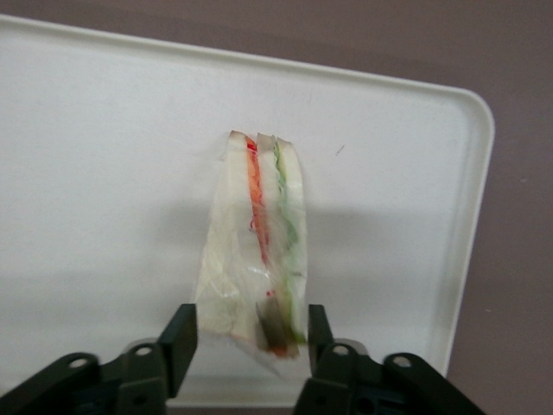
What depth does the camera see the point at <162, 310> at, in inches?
10.0 in.
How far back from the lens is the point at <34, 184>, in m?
0.227 m.
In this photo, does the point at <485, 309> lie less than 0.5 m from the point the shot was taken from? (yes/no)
Yes.
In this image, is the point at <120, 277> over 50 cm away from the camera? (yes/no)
No.
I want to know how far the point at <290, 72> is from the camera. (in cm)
24.0 cm.
